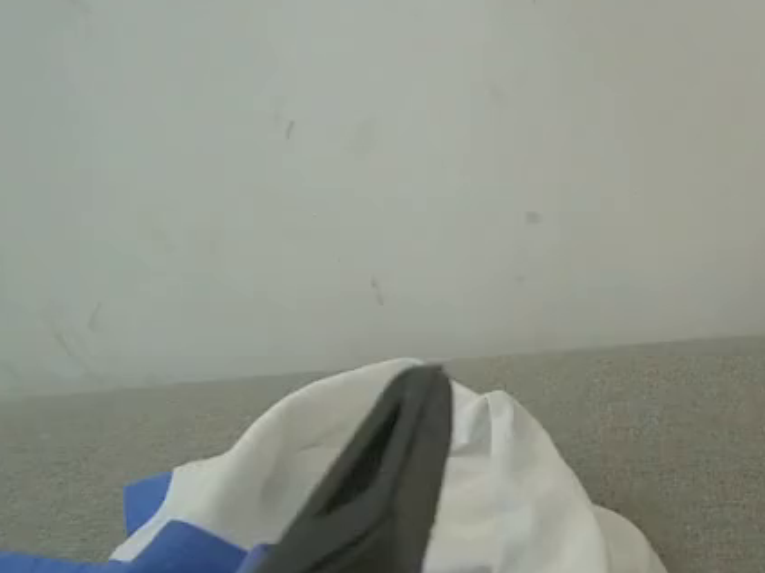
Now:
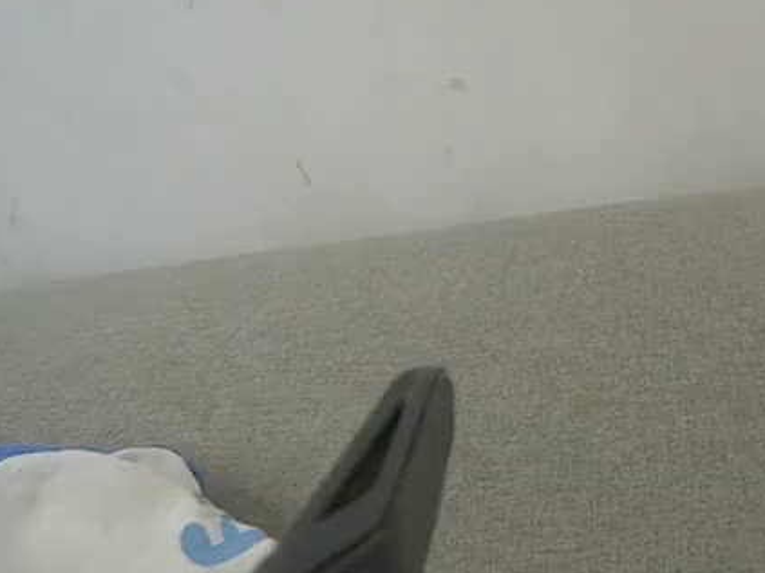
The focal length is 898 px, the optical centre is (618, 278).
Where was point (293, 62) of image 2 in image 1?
[377, 190]
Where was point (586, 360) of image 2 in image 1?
[666, 506]
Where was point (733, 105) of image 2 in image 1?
out of view
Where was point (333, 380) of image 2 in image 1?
hidden
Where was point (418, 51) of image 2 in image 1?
[497, 185]
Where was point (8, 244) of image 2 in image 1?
[82, 347]
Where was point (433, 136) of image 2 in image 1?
[503, 265]
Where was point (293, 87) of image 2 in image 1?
[375, 213]
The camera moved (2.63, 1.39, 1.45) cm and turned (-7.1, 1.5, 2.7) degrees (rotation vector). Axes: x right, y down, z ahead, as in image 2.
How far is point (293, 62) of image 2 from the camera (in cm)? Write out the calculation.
In image 1: (377, 190)
Lens distortion: small
Without the rotation = (377, 190) rotated by (7.1, -1.5, -2.7) degrees = (340, 87)
Parallax in x = 340 − 293 = 47 px
Pixels from centre = 340 − 618 = -278 px
Depth = (focal length × move right − pixels from centre × move ahead) ÷ parallax = (898 × 2.63 − (-278) × 1.45) ÷ 47 = (2361.74 − (-403.1)) ÷ 47 = 2764.84 ÷ 47 = 58.8 cm
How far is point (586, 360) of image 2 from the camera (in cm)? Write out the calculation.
In image 1: (666, 506)
Lens distortion: small
Without the rotation = (666, 506) rotated by (7.1, -1.5, -2.7) degrees = (649, 389)
Parallax in x = 649 − 586 = 63 px
Pixels from centre = 649 − 618 = 31 px
Depth = (focal length × move right − pixels from centre × move ahead) ÷ parallax = (898 × 2.63 − 31 × 1.45) ÷ 63 = (2361.74 − 44.95) ÷ 63 = 2316.79 ÷ 63 = 36.8 cm
